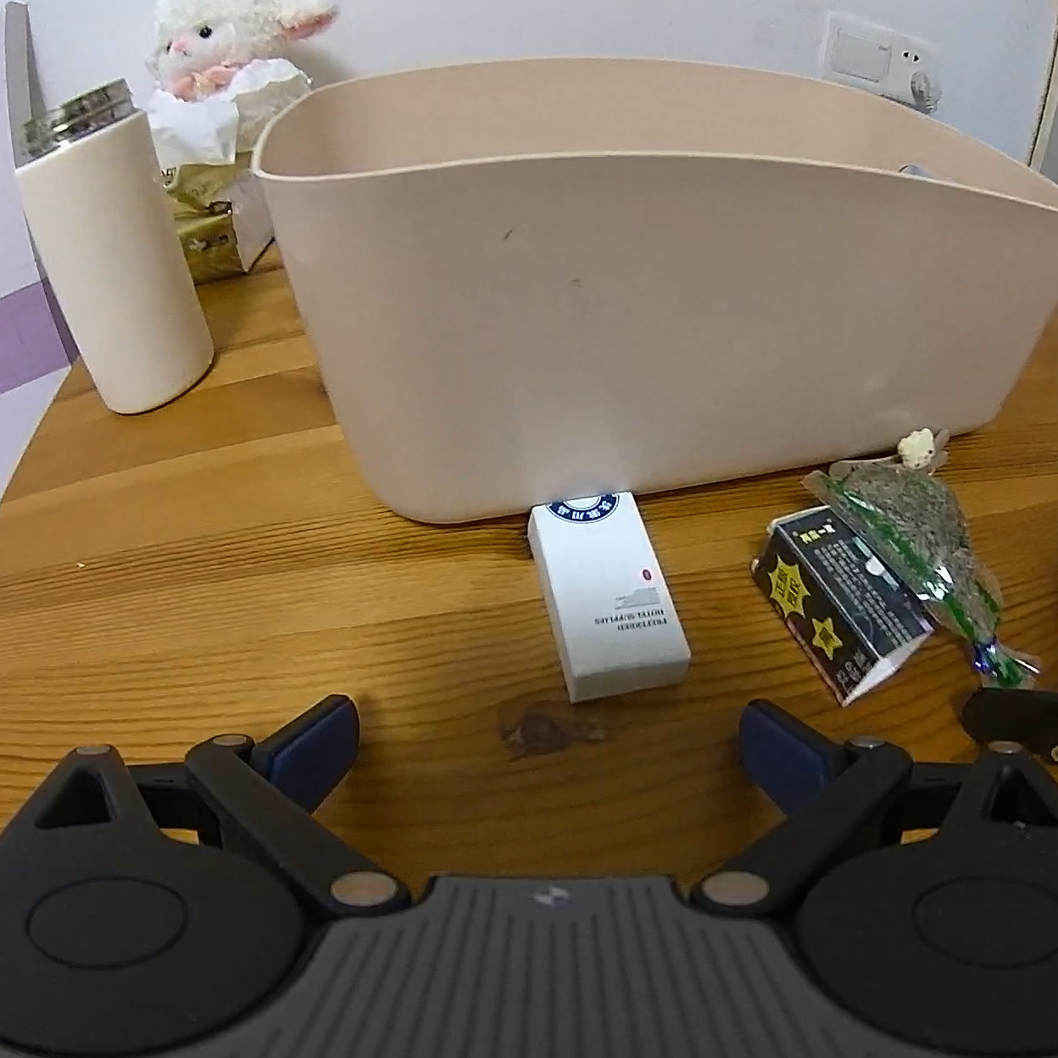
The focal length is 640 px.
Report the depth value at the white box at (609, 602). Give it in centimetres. 16.7
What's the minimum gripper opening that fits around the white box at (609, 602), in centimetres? 3.3
